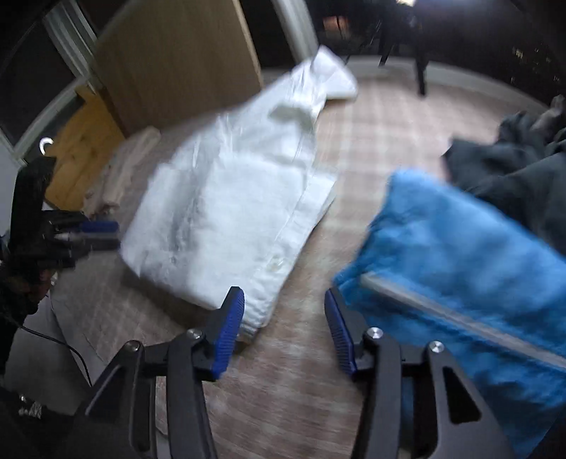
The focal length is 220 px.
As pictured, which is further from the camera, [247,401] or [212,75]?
[212,75]

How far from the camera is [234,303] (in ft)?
0.330

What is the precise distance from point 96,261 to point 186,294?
0.324 meters

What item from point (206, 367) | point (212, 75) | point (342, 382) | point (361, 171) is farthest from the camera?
point (212, 75)

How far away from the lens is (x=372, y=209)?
182 mm

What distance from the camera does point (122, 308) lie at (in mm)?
234

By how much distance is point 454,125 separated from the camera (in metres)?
0.189

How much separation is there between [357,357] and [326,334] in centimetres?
8.9

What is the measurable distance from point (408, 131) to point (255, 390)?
1.017 ft

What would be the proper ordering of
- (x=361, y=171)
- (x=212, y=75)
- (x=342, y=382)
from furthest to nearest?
(x=212, y=75)
(x=361, y=171)
(x=342, y=382)

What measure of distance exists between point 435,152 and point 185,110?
58.2cm

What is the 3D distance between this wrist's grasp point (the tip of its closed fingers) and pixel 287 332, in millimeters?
50

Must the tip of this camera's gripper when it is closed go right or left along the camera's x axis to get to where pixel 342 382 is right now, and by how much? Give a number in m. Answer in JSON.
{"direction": "right", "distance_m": 0.043}

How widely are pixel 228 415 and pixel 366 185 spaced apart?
245 millimetres

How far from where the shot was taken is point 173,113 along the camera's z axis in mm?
498

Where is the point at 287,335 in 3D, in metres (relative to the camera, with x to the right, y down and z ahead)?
(0.005, 0.079, 0.158)

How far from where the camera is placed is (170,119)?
0.516 meters

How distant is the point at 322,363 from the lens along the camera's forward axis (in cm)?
13.9

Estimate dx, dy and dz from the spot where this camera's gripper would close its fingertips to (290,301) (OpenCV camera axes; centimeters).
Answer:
(0.6, 1.7, 4.0)

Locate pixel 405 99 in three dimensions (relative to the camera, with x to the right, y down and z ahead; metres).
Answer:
(0.182, -0.199, 0.237)

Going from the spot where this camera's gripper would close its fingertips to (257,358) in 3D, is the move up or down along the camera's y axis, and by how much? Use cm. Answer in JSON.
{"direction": "down", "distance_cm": 6.4}

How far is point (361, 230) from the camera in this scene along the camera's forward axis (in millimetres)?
178

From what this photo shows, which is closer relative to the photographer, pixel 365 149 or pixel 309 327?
pixel 309 327

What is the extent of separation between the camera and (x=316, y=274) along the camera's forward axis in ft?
0.570

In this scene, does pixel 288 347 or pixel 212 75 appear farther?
pixel 212 75

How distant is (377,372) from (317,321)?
0.344ft

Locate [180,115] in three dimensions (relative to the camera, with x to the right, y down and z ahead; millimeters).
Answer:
(-286, -336, 500)
